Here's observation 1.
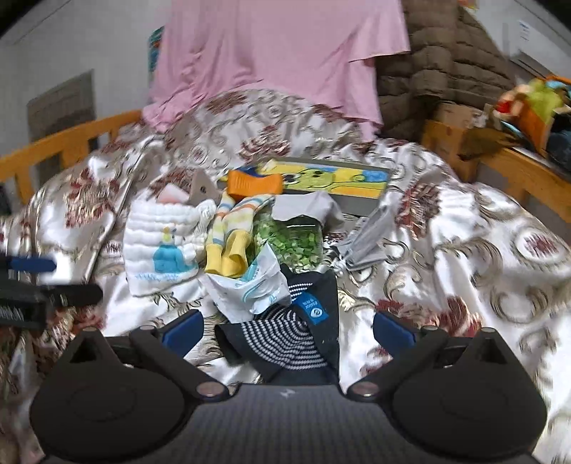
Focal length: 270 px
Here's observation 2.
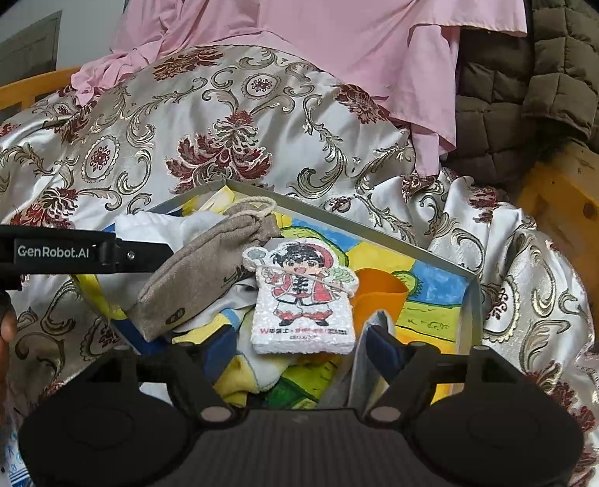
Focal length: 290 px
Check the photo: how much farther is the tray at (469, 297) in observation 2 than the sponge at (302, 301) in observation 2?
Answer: About 10.2 cm.
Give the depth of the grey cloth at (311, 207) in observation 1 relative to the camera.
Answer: About 35.6 cm.
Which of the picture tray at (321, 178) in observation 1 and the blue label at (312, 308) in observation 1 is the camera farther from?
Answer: The picture tray.
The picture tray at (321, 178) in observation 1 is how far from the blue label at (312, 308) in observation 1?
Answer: About 45.5 cm.
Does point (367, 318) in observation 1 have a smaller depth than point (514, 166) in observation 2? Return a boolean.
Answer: True
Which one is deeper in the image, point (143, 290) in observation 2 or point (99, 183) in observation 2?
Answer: Point (99, 183) in observation 2.
